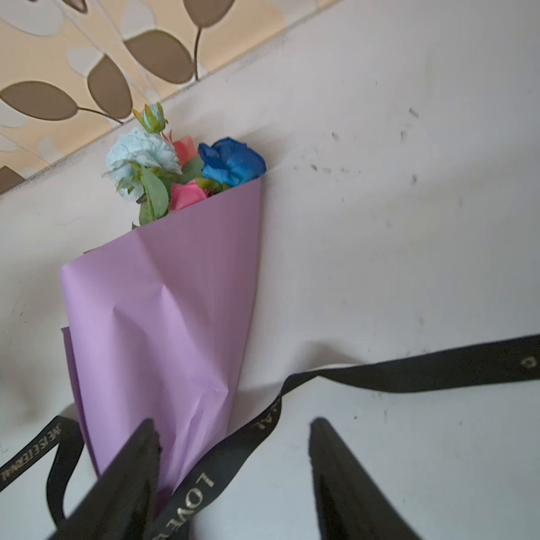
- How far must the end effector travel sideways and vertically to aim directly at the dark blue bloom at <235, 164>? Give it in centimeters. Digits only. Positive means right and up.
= (+0.4, +3.5)
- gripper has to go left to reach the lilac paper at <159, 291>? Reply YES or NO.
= YES.
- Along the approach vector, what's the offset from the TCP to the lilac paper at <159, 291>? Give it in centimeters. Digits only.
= 13.1
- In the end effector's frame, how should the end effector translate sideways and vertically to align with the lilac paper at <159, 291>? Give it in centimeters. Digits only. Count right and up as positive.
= (-5.3, -3.1)
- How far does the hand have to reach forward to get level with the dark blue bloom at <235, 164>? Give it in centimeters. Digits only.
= 24.4
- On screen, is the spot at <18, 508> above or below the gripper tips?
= Below.
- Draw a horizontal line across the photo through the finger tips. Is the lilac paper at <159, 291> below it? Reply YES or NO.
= NO.
